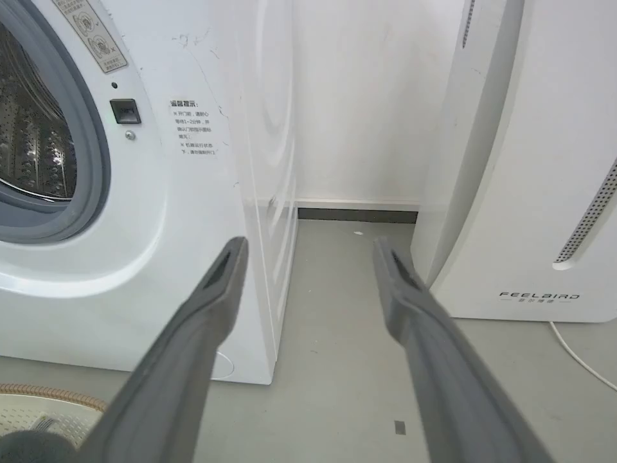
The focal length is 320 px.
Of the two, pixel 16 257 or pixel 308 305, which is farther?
pixel 308 305

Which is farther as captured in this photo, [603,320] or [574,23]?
[603,320]

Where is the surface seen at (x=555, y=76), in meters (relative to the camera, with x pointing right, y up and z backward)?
(0.287, 0.180, -0.357)

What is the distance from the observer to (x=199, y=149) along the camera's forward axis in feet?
0.907

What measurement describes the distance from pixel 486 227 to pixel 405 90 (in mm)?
383

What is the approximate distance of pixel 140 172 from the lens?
0.319m

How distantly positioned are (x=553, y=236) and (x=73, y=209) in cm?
66.8

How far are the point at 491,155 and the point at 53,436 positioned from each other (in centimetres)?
72.0

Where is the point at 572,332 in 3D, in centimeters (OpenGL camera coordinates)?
(53.8, -20.6, -63.1)

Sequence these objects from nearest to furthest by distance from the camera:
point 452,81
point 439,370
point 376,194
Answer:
point 439,370 → point 452,81 → point 376,194

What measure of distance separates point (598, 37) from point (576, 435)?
573mm

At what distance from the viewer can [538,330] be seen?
642mm

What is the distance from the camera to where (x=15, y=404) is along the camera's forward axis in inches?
16.55

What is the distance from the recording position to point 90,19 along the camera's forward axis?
236 mm

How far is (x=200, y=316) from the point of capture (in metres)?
0.079

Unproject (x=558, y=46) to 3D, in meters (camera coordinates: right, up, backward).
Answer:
(0.278, 0.206, -0.341)

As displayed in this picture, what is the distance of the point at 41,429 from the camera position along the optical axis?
1.412 ft

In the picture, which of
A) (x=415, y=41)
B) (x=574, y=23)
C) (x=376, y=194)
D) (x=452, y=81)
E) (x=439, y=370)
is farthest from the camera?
(x=376, y=194)

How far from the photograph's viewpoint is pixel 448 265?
0.570 metres

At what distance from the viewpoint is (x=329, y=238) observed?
89.4 cm

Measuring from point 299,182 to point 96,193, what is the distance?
0.600m

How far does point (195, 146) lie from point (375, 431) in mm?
504
